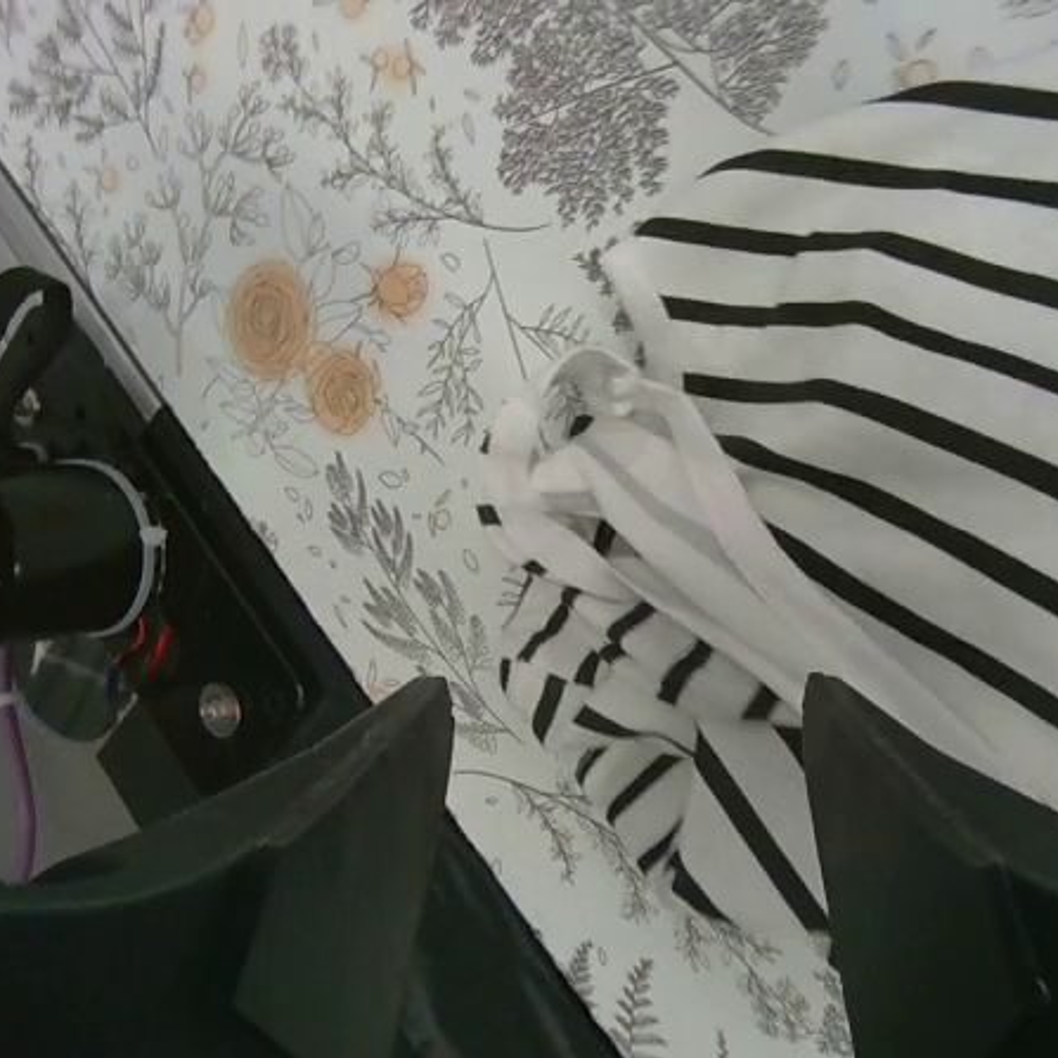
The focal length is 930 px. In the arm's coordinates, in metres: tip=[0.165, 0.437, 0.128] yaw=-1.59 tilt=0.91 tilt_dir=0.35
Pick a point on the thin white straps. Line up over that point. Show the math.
Thin white straps: pixel (635, 486)
Spot straight below the gripper: (730, 661)
Offset right in the image ≈ -0.026 m
Offset up in the image ≈ 0.038 m
Image right, in the arm's axes = (cos(yaw), sin(yaw)) = (cos(-1.59), sin(-1.59)) = (-0.019, -1.000)
Image up, in the arm's axes = (-sin(yaw), cos(yaw)) = (1.000, -0.019)
Move = offset right × image right + offset up × image up = -0.026 × (-0.019, -1.000) + 0.038 × (1.000, -0.019) = (0.038, 0.025) m
New position = tip + move = (0.165, 0.437) + (0.038, 0.025) = (0.203, 0.462) m
Distance to move = √(0.038² + 0.025²) = 0.045 m
Lined up before moving (within 0.02 m)? 0.045 ≥ 0.02, so no
